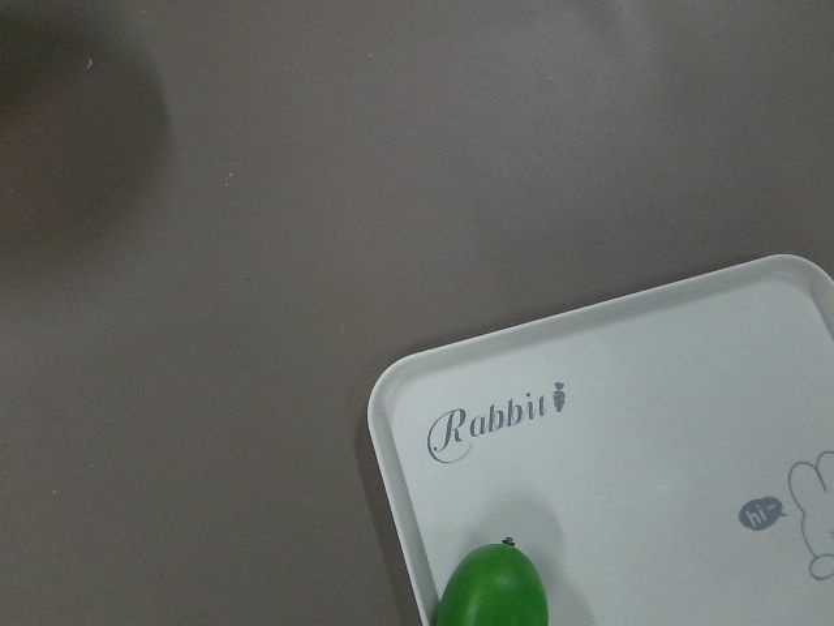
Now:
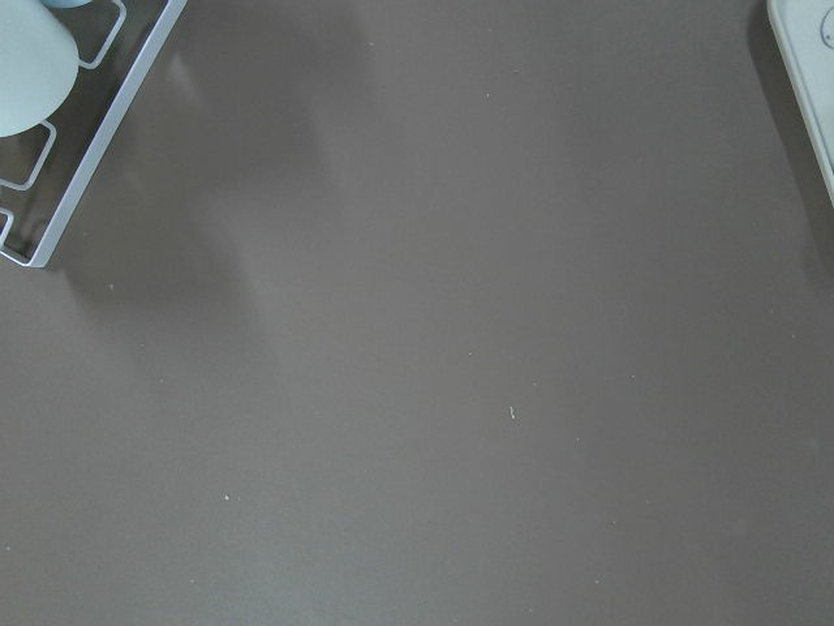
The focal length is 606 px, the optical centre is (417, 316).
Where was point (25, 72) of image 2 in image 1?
out of view
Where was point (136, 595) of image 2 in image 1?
out of view
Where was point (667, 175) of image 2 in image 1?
[252, 603]
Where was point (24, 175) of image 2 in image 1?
out of view
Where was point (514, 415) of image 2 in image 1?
out of view
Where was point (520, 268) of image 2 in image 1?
out of view
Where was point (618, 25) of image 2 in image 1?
[214, 423]
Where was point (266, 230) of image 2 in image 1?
out of view
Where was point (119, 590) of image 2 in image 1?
out of view
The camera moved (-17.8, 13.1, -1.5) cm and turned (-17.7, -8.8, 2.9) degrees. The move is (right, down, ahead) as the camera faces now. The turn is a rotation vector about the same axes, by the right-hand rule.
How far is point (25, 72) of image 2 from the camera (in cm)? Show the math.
Match in image 1: out of view, so can't triangulate
Estimated depth ≈ 28.3 cm
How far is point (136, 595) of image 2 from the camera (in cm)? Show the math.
Match in image 1: out of view, so can't triangulate
Estimated depth ≈ 39.0 cm
